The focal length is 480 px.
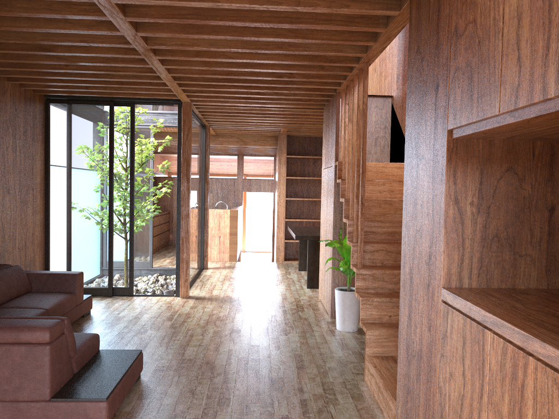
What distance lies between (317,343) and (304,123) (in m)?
4.04

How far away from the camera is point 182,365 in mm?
3545

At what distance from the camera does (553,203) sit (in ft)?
6.55

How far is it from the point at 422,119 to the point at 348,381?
75.9 inches

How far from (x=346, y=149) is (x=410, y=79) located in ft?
6.93

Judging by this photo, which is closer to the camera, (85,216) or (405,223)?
(405,223)

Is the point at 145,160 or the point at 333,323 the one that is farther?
the point at 145,160

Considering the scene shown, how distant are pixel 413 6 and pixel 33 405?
2.82 m

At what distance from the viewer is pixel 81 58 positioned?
155 inches

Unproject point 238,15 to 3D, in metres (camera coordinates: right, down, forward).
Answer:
(-0.29, -1.18, 2.89)

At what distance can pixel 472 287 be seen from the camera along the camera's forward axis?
6.53 ft

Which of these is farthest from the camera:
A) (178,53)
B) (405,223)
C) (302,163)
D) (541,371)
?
(302,163)

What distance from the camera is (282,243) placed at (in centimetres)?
868

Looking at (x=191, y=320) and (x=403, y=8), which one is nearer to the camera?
(x=403, y=8)

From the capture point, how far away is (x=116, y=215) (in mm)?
5702

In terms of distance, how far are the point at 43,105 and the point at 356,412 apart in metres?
4.79

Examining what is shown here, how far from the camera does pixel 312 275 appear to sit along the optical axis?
253 inches

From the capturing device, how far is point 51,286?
4.51 metres

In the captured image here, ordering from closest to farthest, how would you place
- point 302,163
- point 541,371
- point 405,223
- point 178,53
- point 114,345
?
point 541,371
point 405,223
point 178,53
point 114,345
point 302,163

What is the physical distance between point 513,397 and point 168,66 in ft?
11.5

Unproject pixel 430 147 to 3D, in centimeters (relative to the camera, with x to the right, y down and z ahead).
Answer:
(63, -29, 214)

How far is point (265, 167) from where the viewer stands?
11.2m

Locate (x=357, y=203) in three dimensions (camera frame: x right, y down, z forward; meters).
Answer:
(0.57, -0.07, 3.97)
